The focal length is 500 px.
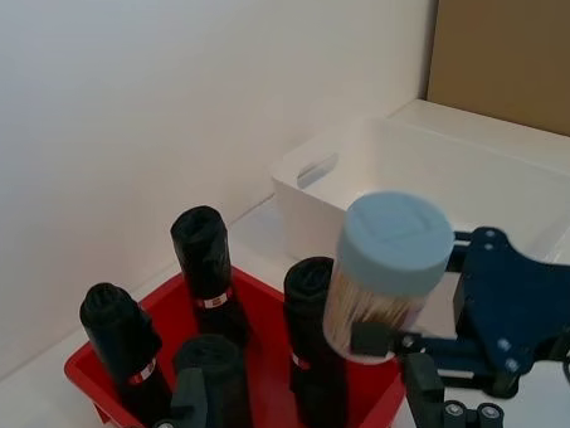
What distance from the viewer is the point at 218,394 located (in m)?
0.294

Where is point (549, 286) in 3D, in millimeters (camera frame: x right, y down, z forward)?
(127, 35, 237)

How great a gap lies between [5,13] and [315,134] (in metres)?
0.465

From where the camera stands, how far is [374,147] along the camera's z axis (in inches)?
26.32

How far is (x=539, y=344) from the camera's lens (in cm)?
21.6

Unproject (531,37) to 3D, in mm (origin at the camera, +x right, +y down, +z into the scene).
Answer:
(403, -289, 805)

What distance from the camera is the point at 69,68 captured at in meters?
0.437

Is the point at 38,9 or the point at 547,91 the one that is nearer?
the point at 38,9

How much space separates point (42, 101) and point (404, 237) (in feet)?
1.162

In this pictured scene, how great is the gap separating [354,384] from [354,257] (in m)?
0.260

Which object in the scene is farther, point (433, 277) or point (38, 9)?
point (38, 9)

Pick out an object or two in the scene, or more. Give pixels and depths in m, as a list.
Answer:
- brown panel (565, 19): 0.763 m
- white box (434, 184): 0.631 m

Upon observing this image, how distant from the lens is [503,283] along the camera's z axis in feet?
0.783

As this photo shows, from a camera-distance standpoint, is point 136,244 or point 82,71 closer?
point 82,71

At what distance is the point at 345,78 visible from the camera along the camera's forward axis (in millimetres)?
775

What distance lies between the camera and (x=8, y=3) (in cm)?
38.2

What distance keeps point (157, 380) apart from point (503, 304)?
0.281m

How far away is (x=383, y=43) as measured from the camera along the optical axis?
0.824 meters
